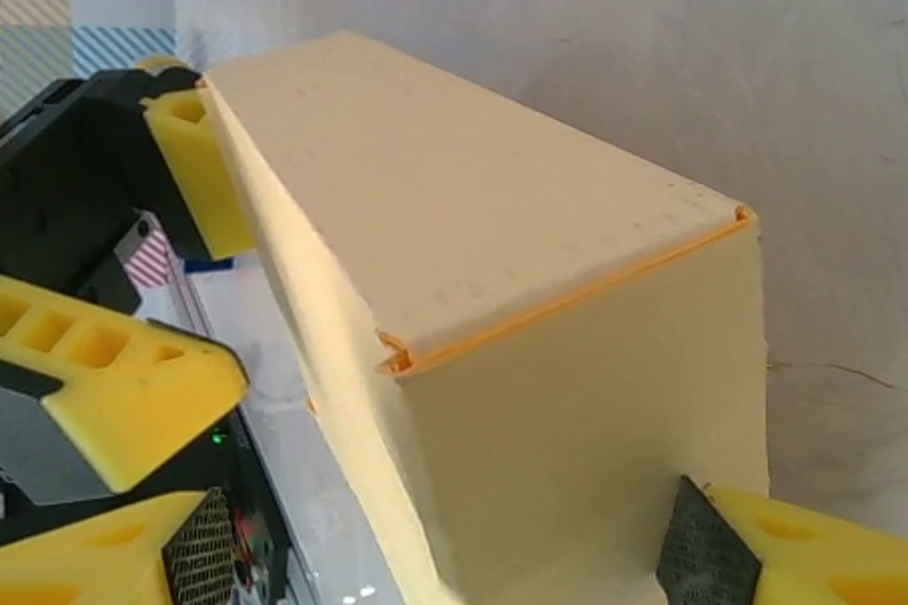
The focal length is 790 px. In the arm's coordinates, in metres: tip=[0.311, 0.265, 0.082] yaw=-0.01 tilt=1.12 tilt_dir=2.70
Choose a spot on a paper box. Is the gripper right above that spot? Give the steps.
Paper box: pixel (526, 311)
Where the gripper would land: (834, 433)
Offset right in the image ≈ 0.018 m, after correcting for the viewing angle (in raw pixels, the point is left of the landing spot)
Offset up in the image ≈ 0.029 m
Image right, in the arm's axes = (cos(yaw), sin(yaw)) = (cos(-0.01), sin(-0.01)) = (1.000, -0.010)
Image up, in the arm's axes = (-sin(yaw), cos(yaw)) = (0.010, 1.000)
Move = offset right · image right + offset up · image up = 0.018 · (1.000, -0.010) + 0.029 · (0.010, 1.000) = (0.018, 0.029) m
Target = tip + move = (0.311, 0.265) + (0.018, 0.029) = (0.329, 0.294) m
Length of the move = √(0.018² + 0.029²) = 0.034 m
Lined up (within 0.02 m)? 0.034 ≥ 0.02, so no
